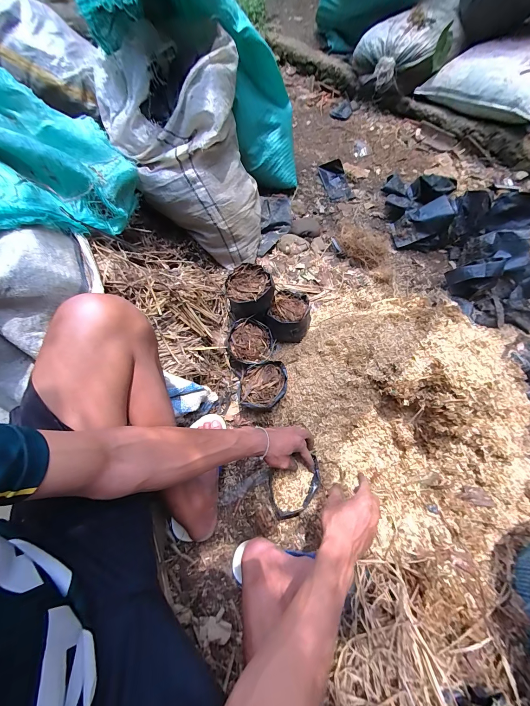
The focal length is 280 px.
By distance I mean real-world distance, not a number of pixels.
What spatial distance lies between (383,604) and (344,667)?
0.111 metres

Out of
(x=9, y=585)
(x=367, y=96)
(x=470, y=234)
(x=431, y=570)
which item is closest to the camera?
(x=9, y=585)

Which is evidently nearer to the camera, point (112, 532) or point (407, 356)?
point (112, 532)

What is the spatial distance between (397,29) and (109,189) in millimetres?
1358

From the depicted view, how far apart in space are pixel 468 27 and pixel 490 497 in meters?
1.672

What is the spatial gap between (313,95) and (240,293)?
137.6cm

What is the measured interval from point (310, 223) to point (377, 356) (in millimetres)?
580

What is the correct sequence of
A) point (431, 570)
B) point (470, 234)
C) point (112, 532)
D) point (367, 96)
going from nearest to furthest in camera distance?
point (112, 532), point (431, 570), point (470, 234), point (367, 96)

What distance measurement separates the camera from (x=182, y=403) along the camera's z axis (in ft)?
2.063

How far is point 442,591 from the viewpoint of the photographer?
49.0 cm

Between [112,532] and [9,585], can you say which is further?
[112,532]

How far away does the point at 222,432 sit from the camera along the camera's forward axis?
0.475 metres

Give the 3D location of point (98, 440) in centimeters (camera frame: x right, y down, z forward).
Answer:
(-19.9, 10.4, 33.0)

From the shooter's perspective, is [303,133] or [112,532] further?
[303,133]

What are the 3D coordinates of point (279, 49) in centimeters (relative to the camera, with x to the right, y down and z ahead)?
(7.7, -159.2, 145.4)

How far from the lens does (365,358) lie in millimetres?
615

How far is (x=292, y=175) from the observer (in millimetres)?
963

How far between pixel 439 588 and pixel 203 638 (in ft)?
1.443

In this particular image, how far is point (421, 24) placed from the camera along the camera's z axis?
3.538 feet

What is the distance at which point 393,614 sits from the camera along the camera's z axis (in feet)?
1.551

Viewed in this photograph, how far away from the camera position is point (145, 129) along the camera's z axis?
25.90 inches

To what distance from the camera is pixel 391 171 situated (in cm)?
111.6

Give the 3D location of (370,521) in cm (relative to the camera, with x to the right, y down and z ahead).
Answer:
(16.4, 26.3, 43.2)
